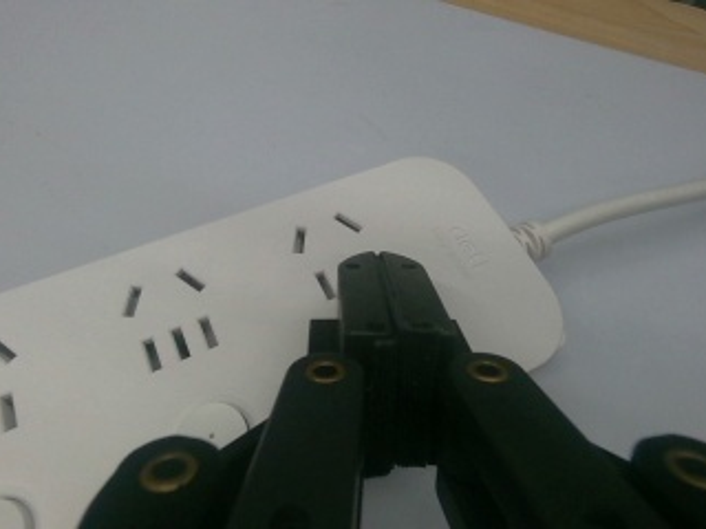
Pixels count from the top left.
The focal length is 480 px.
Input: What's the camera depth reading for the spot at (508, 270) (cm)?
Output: Approximately 13.0 centimetres
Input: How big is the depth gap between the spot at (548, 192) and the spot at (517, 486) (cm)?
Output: Approximately 13.6 centimetres
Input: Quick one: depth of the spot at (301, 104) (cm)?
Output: Approximately 19.6 centimetres
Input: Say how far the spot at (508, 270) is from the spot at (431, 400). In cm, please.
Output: Approximately 6.3 centimetres
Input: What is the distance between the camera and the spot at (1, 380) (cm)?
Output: Approximately 9.9 centimetres
